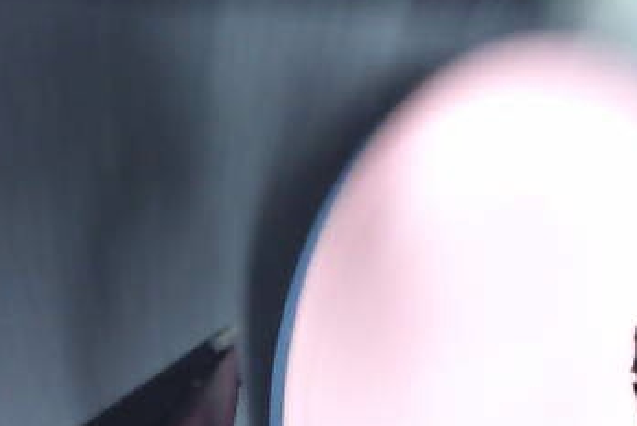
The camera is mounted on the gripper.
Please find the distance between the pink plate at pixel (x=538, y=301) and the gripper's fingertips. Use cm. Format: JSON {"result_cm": 15.2}
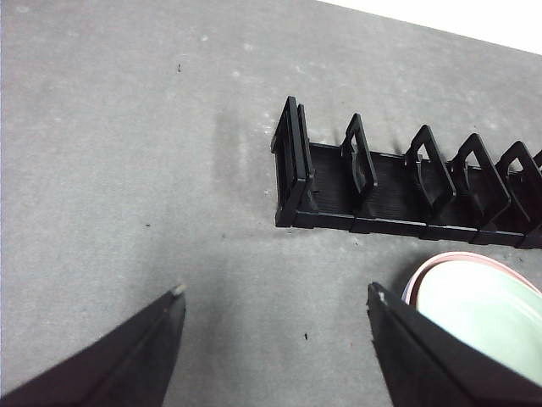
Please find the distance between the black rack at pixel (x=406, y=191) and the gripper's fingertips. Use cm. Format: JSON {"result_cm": 37.9}
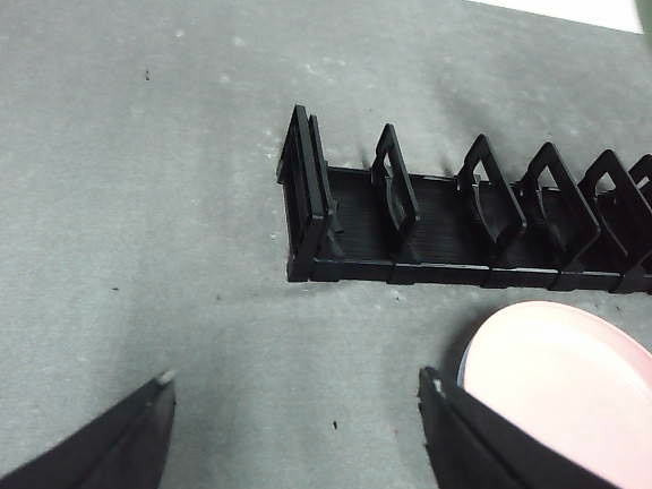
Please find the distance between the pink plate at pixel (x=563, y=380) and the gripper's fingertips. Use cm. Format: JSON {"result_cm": 34.5}
